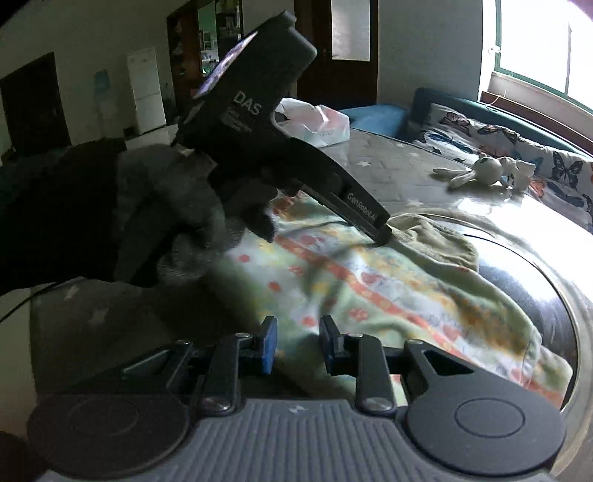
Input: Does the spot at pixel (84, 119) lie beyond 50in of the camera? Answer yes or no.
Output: Yes
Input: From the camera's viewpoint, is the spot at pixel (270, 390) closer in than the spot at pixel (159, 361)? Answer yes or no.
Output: No
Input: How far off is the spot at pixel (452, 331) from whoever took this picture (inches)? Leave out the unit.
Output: 6.8
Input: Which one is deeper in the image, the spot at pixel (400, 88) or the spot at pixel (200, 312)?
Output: spot at pixel (400, 88)
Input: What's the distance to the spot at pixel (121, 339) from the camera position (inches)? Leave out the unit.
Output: 7.4
